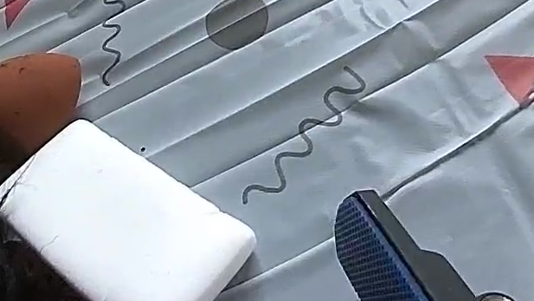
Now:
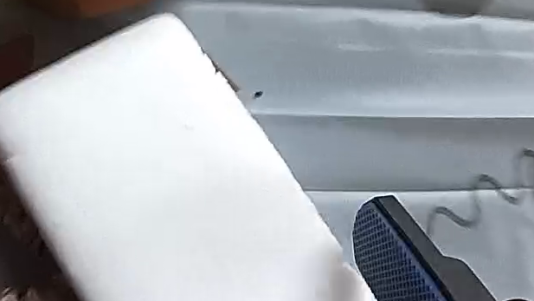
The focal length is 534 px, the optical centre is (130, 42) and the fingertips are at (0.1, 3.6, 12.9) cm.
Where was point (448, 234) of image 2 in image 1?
[294, 166]
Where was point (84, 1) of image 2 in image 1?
[24, 140]
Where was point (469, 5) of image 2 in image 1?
[258, 31]
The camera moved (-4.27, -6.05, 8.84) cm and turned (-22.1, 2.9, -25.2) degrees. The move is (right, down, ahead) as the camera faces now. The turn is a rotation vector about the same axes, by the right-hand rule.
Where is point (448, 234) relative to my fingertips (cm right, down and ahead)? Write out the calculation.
Same point in image 1: (294, 166)
Lens distortion: too large to triangulate
Depth by eye ≈ 12.0 cm
Right of the camera ≈ 8.7 cm
Down from the camera ≈ 5.2 cm
Offset = (right, down, depth) - fingertips = (8.7, 5.2, 12.0) - (0.1, 3.6, 12.9) = (8.6, 1.6, -0.9) cm
Between the fingers? no
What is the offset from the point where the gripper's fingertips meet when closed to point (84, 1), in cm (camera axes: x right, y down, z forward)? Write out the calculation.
Same point in image 1: (24, 140)
Lens distortion: small
Without the rotation = (24, 140) rotated by (22.1, -2.9, 25.2) degrees = (7, -125)
Shift in y = -125 - 1 = -126 px
Pixels from centre = -125 - 42 = -167 px
Depth = (focal length · move down - pixels from centre · move ahead) / shift = (534 · (-6.05) - (-167) · 8.84) / (-126) = (-3230.7 - (-1476.28)) / (-126) = -1754.42 / (-126) = 13.9 cm
Right of the camera = (x - centre x) · depth / focal length = (84 - 130) · 13.9 / 534 = -1.2 cm
Down from the camera = (y - centre y) · depth / focal length = (1 - 42) · 13.9 / 534 = -1.1 cm
Offset = (right, down, depth) - fingertips = (-1.2, -1.1, 13.9) - (0.1, 3.6, 12.9) = (-1.3, -4.7, 1.0) cm
Between the fingers? no
